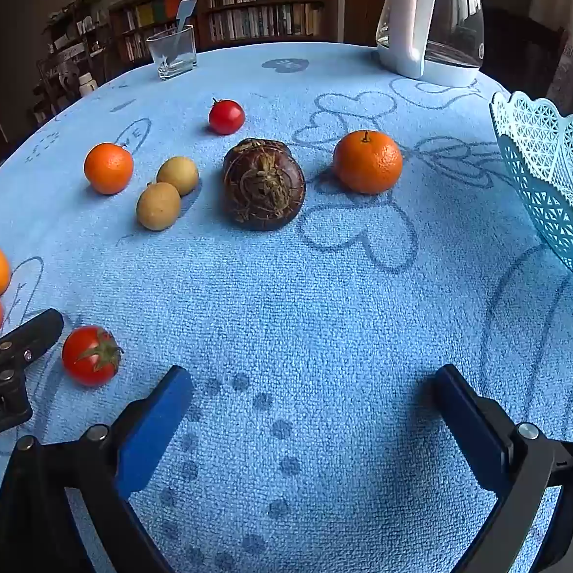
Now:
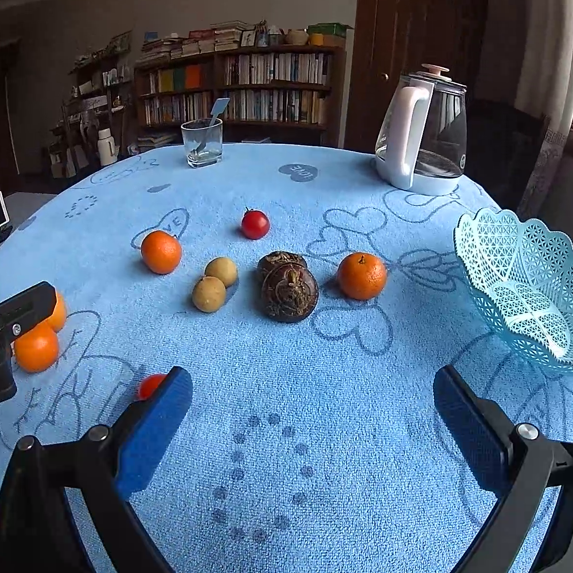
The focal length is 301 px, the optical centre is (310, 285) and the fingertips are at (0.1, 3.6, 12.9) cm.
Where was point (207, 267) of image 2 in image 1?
[159, 172]
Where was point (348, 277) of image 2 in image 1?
[349, 162]
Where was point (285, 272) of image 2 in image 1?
[253, 159]
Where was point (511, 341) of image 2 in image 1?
out of view
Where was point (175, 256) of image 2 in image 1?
[123, 168]
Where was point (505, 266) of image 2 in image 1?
[547, 166]
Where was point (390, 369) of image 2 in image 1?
[416, 294]
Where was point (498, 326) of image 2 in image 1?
[566, 235]
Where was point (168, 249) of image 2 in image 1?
[113, 161]
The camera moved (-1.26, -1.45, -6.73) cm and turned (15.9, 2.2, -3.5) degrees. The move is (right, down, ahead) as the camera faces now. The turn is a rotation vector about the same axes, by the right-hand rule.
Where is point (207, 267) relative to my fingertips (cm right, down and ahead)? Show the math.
Same point in image 1: (159, 172)
Lens distortion: too large to triangulate
Estimated depth ≈ 23.5 cm
Right of the camera ≈ -8.3 cm
Down from the camera ≈ -1.4 cm
From the fingertips = (right, down, depth) − fingertips = (-8.3, -1.4, 23.5) − (0.1, 3.6, 12.9) = (-8.4, -5.0, 10.6) cm
Would the fingertips close on that exact spot? no
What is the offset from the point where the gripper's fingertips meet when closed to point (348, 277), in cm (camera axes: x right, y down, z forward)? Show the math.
Same point in image 1: (349, 162)
Lens distortion: too large to triangulate
Estimated depth ≈ 22.8 cm
Right of the camera = (x − centre x) × depth / focal length = (348 − 310) × 22.8 / 301 = 2.9 cm
Down from the camera = (y − centre y) × depth / focal length = (277 − 285) × 22.8 / 301 = -0.6 cm
From the fingertips = (right, down, depth) − fingertips = (2.9, -0.6, 22.8) − (0.1, 3.6, 12.9) = (2.8, -4.2, 9.9) cm
Would the fingertips close on that exact spot? no
